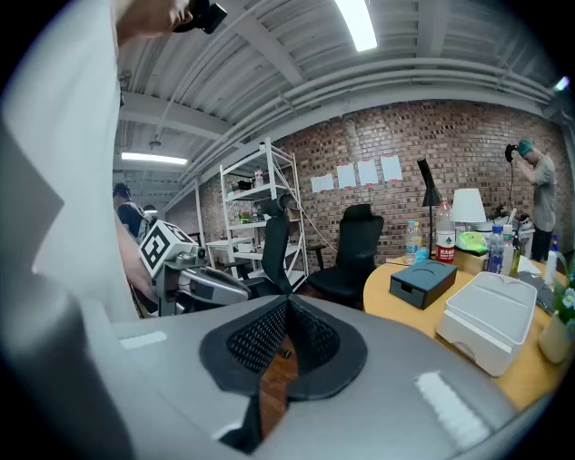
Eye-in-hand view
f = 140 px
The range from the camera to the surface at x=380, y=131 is 1.2 meters.
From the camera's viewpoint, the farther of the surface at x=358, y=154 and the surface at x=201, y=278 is the surface at x=358, y=154.
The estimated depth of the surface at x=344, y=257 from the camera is 1.3 meters.
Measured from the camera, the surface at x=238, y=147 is 2.3 meters away.
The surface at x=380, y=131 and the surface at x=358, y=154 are 0.4 meters apart.
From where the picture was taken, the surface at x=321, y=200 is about 1.7 meters away.
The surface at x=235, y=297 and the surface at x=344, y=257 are 1.4 meters apart.
